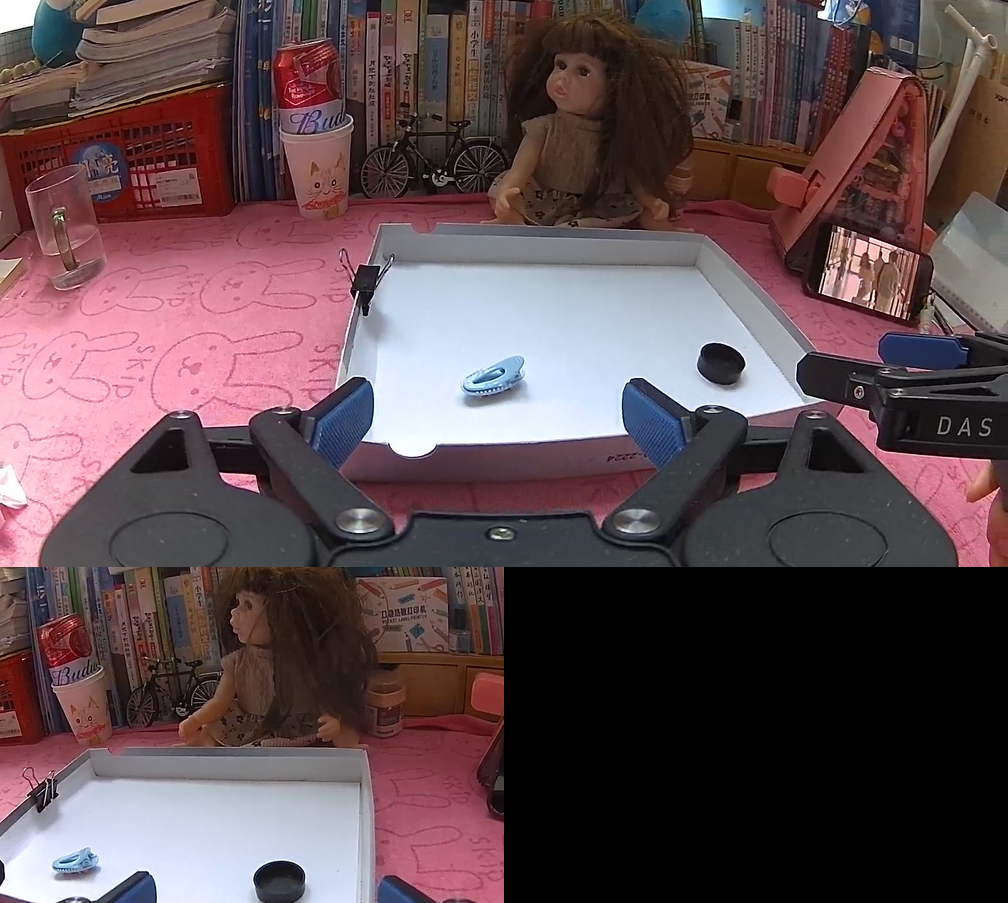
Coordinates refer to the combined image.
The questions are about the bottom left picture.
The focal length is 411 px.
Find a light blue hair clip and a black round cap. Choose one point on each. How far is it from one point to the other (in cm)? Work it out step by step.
Light blue hair clip: at (75, 862), depth ≈ 28.3 cm
Black round cap: at (280, 882), depth ≈ 26.4 cm
Offset in the image plane ≈ 15.5 cm
Depth offset = 28.3 − 26.4 = 1.9 cm
Total distance = √(offset in the image plane² + depth offset²) = √(15.5² + 1.9²) = 15.6 cm
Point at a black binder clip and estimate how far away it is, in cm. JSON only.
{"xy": [42, 791], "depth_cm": 34.8}
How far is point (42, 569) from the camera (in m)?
0.473
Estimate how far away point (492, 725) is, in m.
0.456
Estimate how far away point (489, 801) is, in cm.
31.6
